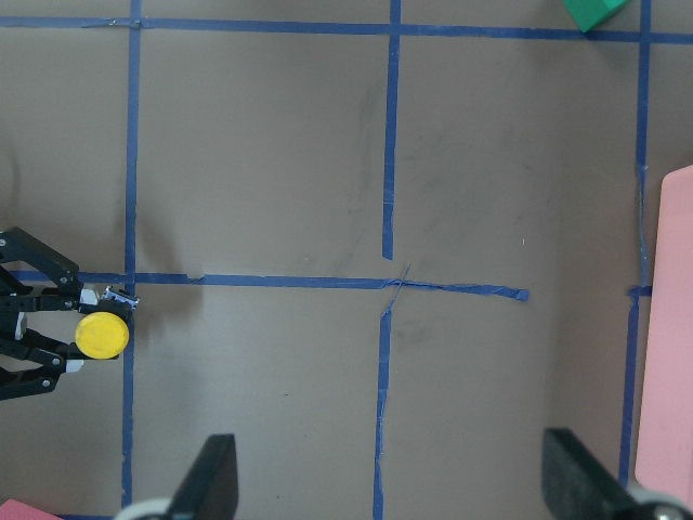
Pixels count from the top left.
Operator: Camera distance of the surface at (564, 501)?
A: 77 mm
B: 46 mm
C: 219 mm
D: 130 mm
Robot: D
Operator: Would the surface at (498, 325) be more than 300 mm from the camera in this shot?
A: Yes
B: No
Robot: A
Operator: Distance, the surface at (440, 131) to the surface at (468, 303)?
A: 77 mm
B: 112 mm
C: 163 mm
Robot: C
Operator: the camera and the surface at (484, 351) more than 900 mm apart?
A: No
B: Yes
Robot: A
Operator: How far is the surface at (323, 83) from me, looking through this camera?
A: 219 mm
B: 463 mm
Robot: B
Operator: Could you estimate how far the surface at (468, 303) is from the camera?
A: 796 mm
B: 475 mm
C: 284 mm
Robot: B
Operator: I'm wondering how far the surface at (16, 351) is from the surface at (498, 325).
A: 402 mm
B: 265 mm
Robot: A
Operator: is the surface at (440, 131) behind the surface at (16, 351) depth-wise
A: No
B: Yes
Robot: B
